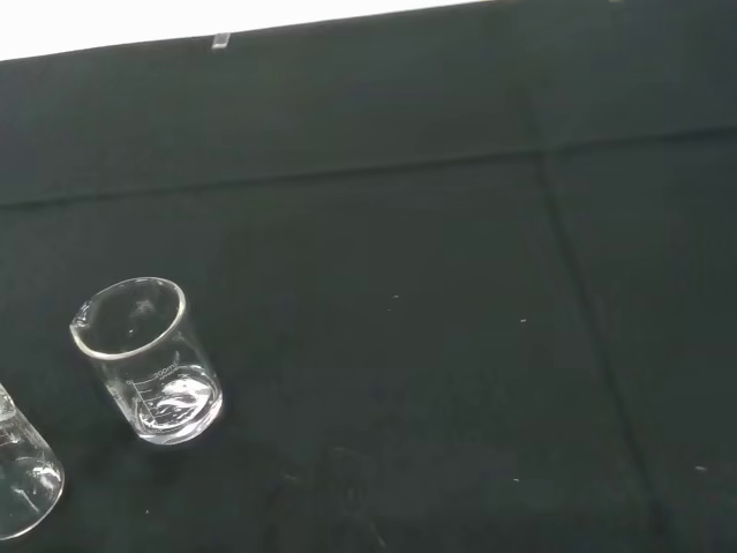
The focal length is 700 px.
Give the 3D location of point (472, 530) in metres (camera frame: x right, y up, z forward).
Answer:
(0.060, -0.146, 0.407)

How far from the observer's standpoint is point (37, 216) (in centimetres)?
67.9

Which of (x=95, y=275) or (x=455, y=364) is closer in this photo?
(x=455, y=364)

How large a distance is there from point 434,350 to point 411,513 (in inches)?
4.92

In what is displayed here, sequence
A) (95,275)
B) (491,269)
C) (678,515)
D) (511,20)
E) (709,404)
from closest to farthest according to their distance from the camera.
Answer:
1. (678,515)
2. (709,404)
3. (491,269)
4. (95,275)
5. (511,20)

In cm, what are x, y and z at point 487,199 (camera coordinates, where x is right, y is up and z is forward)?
(10.5, 6.9, 62.4)

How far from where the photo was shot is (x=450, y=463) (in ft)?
1.444

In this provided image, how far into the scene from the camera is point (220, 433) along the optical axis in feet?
1.561

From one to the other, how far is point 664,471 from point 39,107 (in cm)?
76.5

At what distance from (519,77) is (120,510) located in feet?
1.898

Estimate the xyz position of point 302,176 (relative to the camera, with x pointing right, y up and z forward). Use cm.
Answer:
(-6.3, 9.7, 67.9)

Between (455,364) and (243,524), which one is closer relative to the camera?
(243,524)

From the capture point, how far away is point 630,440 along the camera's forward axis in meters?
0.438

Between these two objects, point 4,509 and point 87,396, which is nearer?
point 4,509

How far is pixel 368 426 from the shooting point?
466 millimetres

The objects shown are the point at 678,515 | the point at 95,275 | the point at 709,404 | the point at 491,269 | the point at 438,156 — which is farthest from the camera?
the point at 438,156

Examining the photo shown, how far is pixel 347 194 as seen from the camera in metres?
0.650

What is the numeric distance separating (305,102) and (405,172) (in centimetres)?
18.1

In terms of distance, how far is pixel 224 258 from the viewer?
23.86 inches

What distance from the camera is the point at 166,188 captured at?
689 millimetres

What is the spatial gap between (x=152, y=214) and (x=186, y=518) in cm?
32.1

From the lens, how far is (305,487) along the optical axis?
0.439m

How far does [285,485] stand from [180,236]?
0.916ft
